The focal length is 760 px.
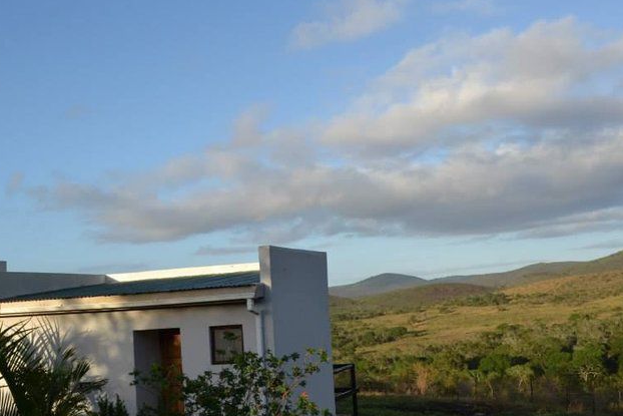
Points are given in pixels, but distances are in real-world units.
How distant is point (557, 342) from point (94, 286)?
23.3 meters

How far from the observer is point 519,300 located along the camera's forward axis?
2703 inches

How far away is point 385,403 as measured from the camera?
2333 cm

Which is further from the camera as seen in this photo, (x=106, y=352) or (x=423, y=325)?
(x=423, y=325)

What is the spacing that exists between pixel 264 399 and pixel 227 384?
202cm

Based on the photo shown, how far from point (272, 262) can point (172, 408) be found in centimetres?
316

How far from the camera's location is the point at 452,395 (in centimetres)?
2580

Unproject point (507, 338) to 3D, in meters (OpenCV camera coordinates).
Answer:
(10.05, 6.69, 38.68)

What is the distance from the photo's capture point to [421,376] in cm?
2795

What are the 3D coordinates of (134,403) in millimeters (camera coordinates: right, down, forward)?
(-3145, 3475, 13325)

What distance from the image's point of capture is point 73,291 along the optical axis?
1672 centimetres

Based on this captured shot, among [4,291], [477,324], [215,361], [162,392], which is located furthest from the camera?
[477,324]

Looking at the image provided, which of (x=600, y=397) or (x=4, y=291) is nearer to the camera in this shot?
(x=4, y=291)

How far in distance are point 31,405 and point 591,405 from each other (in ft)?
59.7

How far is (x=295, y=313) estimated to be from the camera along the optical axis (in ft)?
43.5

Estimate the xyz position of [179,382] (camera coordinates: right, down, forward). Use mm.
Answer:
(-1873, 2479, 10663)

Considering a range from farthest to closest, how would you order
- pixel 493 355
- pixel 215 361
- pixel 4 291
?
pixel 493 355
pixel 4 291
pixel 215 361

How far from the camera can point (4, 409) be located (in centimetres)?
914

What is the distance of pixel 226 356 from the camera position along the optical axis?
42.2 feet

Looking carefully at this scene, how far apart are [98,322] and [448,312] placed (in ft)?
177

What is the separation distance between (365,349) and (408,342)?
291 centimetres

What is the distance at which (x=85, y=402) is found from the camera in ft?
43.7

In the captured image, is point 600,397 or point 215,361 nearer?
point 215,361
